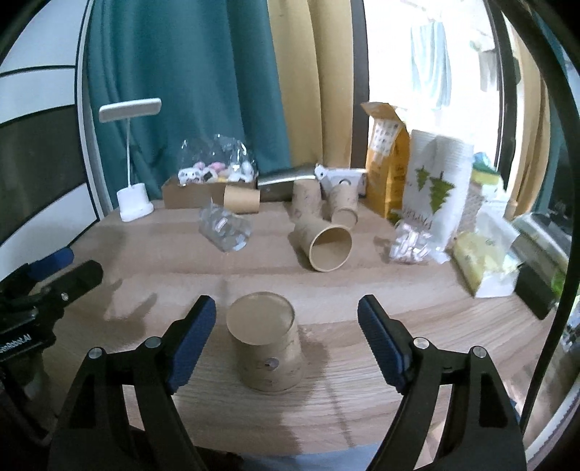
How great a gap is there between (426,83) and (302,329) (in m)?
1.704

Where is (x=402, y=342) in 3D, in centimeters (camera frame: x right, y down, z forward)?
(4.6, 4.1, 7.3)

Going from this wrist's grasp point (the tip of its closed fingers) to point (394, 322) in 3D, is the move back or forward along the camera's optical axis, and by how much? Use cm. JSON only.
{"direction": "back", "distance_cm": 4.4}

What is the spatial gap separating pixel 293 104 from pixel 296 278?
40.7 cm

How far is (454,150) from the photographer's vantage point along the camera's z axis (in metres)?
0.264

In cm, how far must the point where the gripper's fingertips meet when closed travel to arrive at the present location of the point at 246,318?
5.1

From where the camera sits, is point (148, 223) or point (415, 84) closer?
point (148, 223)

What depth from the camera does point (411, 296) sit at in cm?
27.1

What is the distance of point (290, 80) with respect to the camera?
428mm

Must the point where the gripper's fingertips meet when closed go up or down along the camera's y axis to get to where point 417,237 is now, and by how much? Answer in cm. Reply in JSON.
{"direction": "up", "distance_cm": 3.8}

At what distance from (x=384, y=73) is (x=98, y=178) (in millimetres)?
1709

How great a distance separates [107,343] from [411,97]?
192.8cm

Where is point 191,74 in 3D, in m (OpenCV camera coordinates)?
(-0.260, -0.450, 0.447)

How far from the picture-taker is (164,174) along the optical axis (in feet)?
1.995

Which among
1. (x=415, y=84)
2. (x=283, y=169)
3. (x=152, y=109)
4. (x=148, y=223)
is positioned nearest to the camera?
(x=152, y=109)

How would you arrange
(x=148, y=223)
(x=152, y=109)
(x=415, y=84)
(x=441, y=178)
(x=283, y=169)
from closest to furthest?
(x=441, y=178) → (x=152, y=109) → (x=148, y=223) → (x=283, y=169) → (x=415, y=84)

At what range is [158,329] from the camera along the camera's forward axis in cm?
23.3

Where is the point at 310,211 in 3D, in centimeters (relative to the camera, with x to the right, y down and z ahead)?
(4.8, -5.7, 45.7)

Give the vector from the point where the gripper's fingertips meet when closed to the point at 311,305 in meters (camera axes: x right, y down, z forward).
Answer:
(0.030, 0.048, 0.146)

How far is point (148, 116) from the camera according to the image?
1.634 ft

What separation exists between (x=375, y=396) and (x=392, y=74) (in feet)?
5.728

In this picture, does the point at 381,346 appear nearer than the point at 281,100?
Yes

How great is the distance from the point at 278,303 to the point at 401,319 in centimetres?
17.2

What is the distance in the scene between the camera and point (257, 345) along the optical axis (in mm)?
140

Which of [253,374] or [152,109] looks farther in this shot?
[152,109]

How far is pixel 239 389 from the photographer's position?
17.8 centimetres

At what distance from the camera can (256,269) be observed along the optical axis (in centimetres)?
34.1
